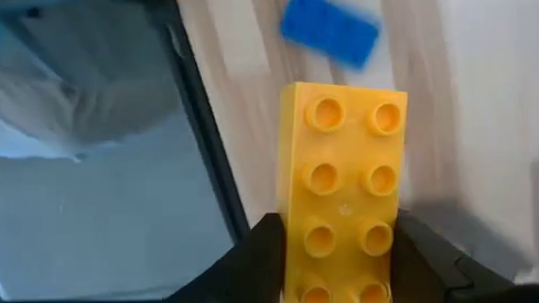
- Would the lens need a longer focus distance for the yellow-orange two-by-four studded brick located at column 341, row 177 than for the loose blue block located at column 330, row 25?
- No.
- Does reaching the yellow-orange two-by-four studded brick located at column 341, row 177 with the camera take a longer move than reaching the loose blue block located at column 330, row 25?
- No.
